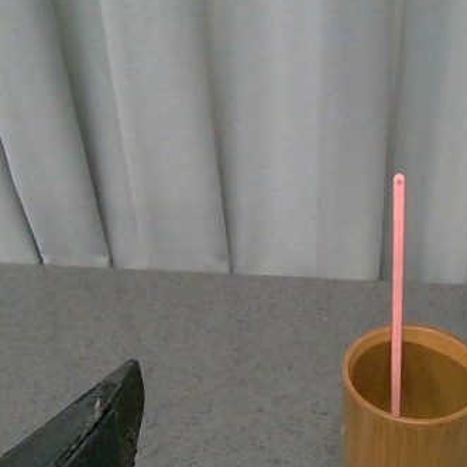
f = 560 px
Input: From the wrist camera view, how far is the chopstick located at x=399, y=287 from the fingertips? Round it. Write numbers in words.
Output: Twenty-five centimetres.
